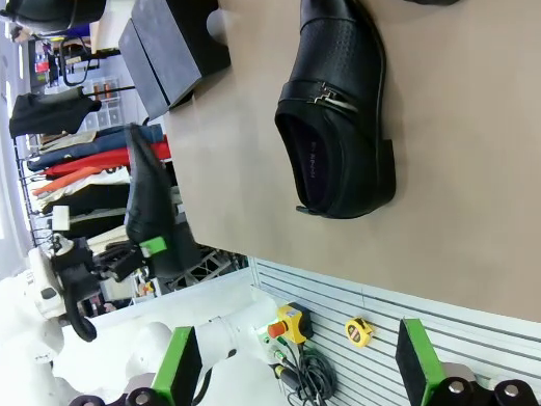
What's farther from the viewpoint: pixel (x=447, y=233) or pixel (x=2, y=139)?
=> pixel (x=2, y=139)
50 centimetres — is pixel (x=462, y=16) closer than that to the camera? Yes or no?
=> Yes.
Tell me if pixel (x=79, y=113) is nearer to the camera than 110 centimetres. Yes or no?
=> No.
What's the 3D distance pixel (x=2, y=139) to pixel (x=79, y=113) (cm)? Roughly is fine. Digits only.
=> 449
